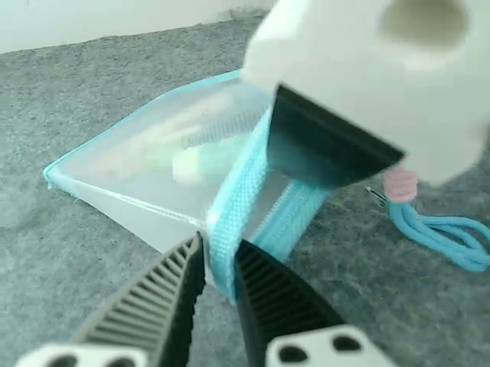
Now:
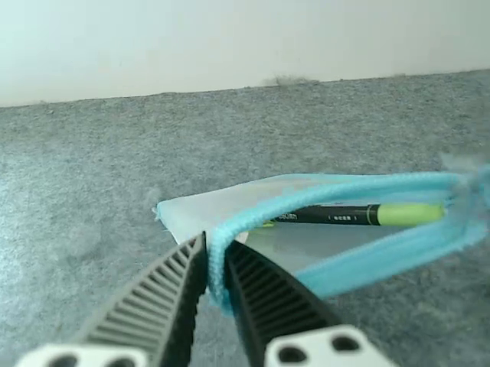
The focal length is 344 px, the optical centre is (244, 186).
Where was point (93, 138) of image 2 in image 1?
[24, 94]
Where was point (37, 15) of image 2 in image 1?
out of view
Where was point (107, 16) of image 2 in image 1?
out of view
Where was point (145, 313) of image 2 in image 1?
on the gripper
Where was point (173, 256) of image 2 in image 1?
on the gripper
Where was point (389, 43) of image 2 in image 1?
out of view
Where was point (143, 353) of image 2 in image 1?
on the gripper
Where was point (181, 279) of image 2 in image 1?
on the gripper
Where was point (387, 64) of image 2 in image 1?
out of view
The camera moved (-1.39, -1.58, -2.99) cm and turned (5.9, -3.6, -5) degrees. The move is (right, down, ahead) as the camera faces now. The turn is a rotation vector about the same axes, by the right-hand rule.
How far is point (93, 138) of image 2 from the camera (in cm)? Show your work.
Same point in image 1: (24, 94)
Lens distortion: small
With the camera's turn undone = (24, 94) rotated by (-5.9, 3.6, 5) degrees = (65, 117)
Shift in x = 65 - 93 = -28 px
Pixels from centre = 65 - 244 = -179 px
Depth = (focal length * move right - pixels from centre * move ahead) / shift = (344 * (-1.39) - (-179) * (-2.99)) / (-28) = (-478.16 - 535.21) / (-28) = -1013.37 / (-28) = 36.2 cm
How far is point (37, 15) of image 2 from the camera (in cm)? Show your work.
Same point in image 1: out of view, so can't triangulate
Depth ~ 35.3 cm
